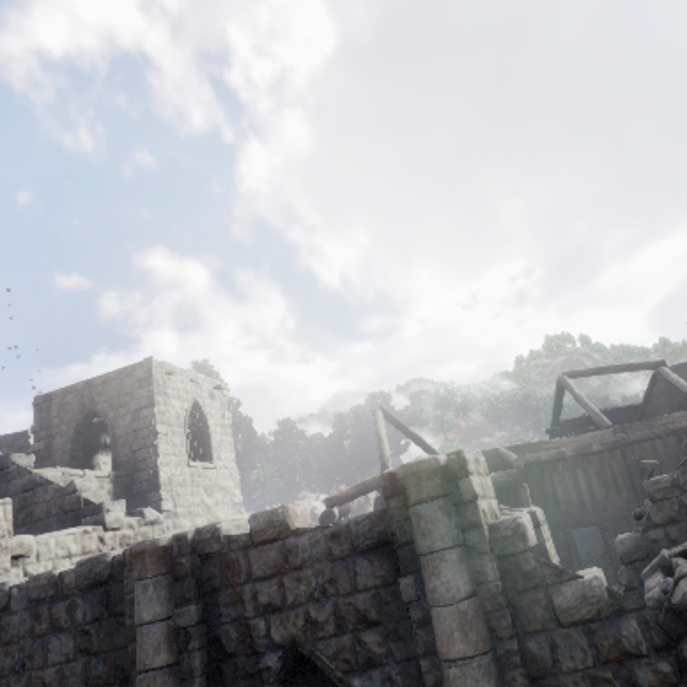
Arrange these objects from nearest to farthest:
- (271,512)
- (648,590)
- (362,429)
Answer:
(648,590) < (271,512) < (362,429)

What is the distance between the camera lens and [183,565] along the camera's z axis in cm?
943

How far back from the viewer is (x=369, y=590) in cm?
830

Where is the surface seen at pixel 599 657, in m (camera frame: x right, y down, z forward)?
(3.14, 3.81, 6.90)

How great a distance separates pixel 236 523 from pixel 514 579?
4.66m

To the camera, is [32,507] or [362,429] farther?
[362,429]

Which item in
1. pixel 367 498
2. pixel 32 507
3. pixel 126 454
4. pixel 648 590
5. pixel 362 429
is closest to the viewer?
pixel 648 590

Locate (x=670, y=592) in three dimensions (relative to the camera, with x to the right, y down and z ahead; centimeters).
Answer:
(391, 296, 660)

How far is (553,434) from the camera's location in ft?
97.8

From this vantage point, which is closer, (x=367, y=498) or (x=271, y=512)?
(x=271, y=512)

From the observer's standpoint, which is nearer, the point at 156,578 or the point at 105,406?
the point at 156,578

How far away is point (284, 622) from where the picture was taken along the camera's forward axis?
876 cm

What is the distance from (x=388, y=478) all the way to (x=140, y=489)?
59.6ft

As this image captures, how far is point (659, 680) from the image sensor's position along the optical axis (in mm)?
6583

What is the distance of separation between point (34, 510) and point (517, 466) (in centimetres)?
1508

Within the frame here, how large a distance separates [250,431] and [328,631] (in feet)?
199

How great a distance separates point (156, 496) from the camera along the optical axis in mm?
23580

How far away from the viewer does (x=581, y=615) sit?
7.02m

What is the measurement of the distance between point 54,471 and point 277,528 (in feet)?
41.4

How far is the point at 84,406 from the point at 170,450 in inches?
175

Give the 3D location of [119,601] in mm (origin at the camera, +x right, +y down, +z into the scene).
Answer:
(-3562, 4165, 10095)

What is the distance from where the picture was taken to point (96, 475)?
22584mm

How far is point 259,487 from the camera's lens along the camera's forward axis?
60981 mm
